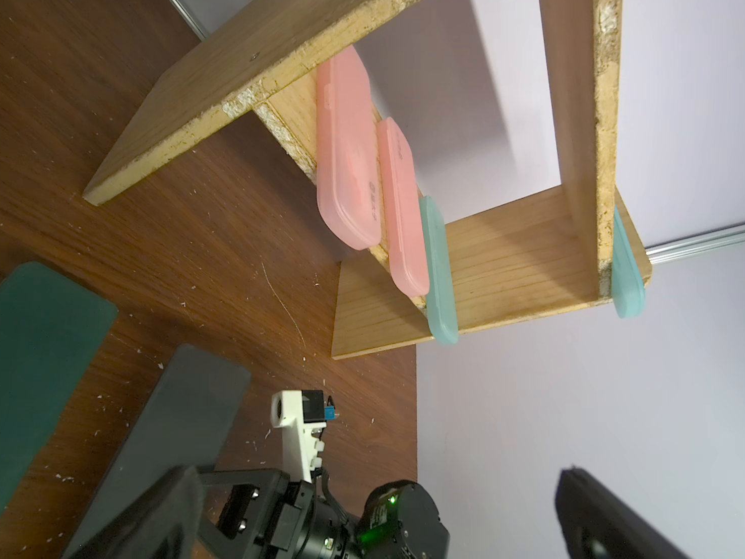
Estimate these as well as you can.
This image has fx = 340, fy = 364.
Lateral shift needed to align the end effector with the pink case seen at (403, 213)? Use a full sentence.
Measured sideways from the fingers, the position of the pink case seen at (403, 213) is 0.017 m right.
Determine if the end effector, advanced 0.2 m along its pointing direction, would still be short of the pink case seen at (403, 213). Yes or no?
Yes.
